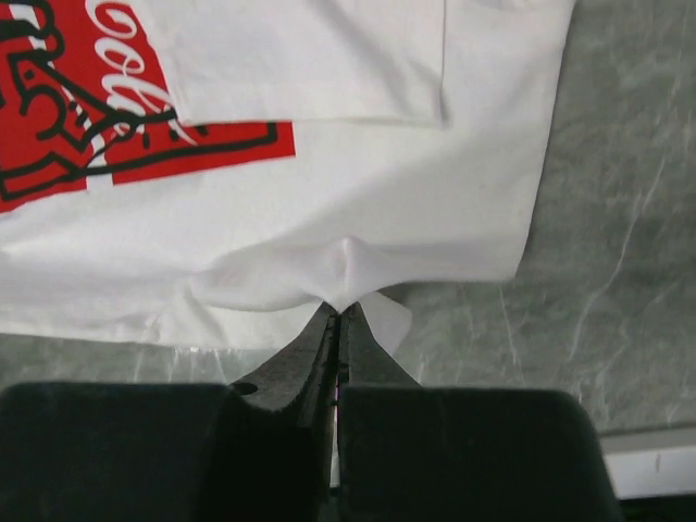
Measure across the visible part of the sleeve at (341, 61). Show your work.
Actual size ≈ 18.9 cm
Endpoints: (160, 61), (442, 61)
Apparent size = 442 − 160 = 282 px
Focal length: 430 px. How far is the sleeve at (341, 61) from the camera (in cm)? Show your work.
Distance = focal length × actual size / apparent size = 430 × 18.9 / 282 = 28.8 cm
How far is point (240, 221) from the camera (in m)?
0.30
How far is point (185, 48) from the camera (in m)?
0.29
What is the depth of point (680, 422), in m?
0.27
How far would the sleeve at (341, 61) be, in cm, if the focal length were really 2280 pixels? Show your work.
Distance = focal length × actual size / apparent size = 2280 × 18.9 / 282 = 152.8 cm
